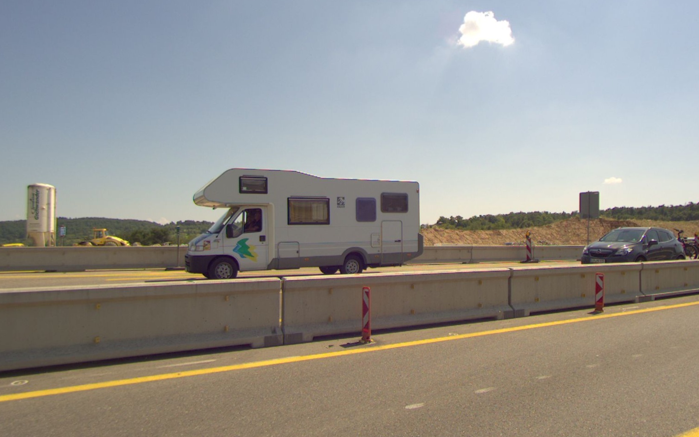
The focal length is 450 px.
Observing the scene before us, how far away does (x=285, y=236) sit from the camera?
1256 centimetres

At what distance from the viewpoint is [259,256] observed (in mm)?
12258

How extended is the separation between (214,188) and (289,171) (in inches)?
106

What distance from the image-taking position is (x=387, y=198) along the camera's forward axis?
1377 centimetres

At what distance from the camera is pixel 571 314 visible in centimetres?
754

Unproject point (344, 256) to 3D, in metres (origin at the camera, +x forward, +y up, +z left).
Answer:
(13.20, -1.06, 0.15)

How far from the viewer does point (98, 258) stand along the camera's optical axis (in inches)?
618

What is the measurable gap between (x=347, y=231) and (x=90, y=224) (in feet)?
171

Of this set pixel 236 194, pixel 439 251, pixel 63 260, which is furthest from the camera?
pixel 439 251

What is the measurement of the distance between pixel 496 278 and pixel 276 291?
3.84 meters

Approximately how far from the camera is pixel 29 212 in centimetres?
5119

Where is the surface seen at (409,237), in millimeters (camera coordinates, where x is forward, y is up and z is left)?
(14142, -561, -1885)

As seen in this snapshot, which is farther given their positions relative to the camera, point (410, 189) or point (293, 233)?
point (410, 189)

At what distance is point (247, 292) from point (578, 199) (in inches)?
1074

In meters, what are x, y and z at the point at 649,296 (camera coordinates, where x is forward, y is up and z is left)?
(9.64, -1.63, -6.55)

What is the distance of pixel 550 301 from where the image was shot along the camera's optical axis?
26.7ft

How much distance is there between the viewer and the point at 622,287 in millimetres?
9244

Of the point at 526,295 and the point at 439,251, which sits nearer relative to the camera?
the point at 526,295

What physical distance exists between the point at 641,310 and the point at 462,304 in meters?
3.58

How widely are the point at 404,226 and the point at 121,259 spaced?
978 centimetres

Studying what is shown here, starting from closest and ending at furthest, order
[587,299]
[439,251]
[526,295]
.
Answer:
1. [526,295]
2. [587,299]
3. [439,251]

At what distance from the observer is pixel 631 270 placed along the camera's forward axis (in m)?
9.53

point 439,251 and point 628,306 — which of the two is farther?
point 439,251
